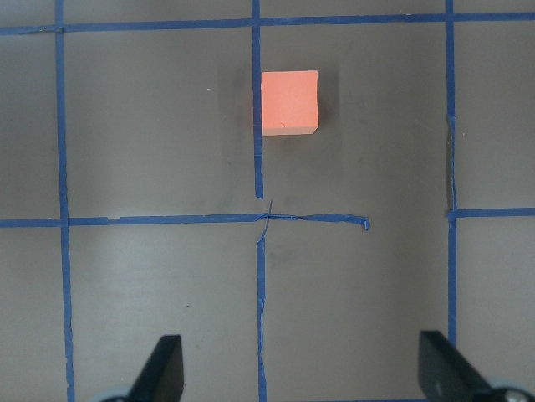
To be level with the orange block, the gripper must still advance 11 inches.
